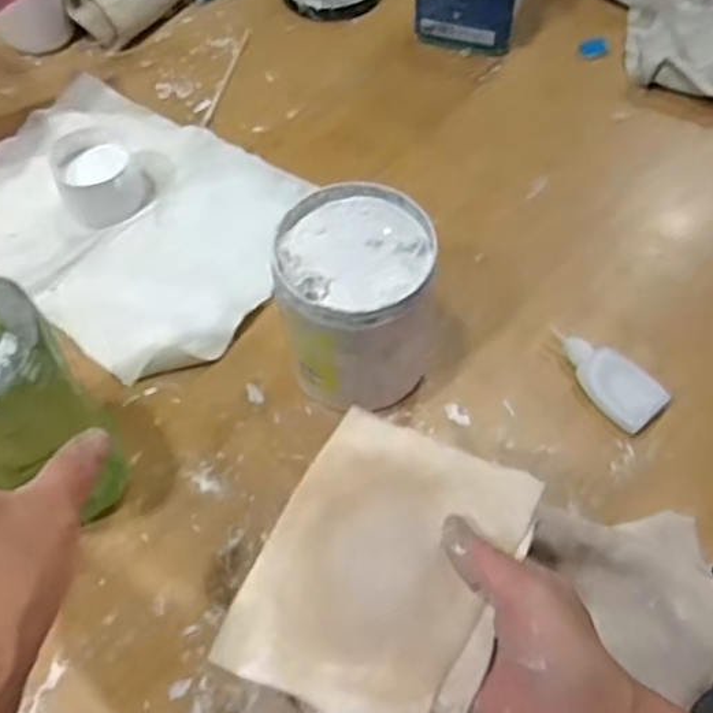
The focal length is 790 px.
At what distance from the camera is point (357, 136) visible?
0.667m

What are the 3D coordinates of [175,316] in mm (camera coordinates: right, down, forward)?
(-131, -29, 576)

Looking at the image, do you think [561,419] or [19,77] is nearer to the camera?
[561,419]

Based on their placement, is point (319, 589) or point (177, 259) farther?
point (177, 259)

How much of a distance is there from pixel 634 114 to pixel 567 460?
1.058ft

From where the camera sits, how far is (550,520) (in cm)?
46.9

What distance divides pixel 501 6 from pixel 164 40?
1.001 feet

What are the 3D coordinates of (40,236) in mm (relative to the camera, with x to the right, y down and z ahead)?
(-243, -92, 614)

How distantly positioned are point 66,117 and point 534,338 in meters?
0.429

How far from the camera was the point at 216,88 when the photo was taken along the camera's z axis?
70.0cm

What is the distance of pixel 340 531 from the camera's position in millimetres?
367

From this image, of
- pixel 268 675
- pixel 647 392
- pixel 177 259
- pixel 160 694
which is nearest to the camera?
pixel 268 675

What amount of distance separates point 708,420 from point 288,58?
471 mm

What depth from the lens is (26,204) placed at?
625mm

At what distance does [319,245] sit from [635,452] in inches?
9.67

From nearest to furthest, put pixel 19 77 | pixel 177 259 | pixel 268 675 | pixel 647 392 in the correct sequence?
pixel 268 675 → pixel 647 392 → pixel 177 259 → pixel 19 77

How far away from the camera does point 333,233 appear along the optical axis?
18.85 inches

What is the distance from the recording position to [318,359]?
48.4 centimetres

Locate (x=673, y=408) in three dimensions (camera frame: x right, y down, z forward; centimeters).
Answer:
(21.3, 3.5, 52.4)

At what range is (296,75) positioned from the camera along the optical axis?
0.704 m

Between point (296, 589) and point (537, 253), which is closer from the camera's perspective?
point (296, 589)

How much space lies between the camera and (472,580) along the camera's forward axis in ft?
1.138

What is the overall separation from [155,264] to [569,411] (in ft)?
1.055
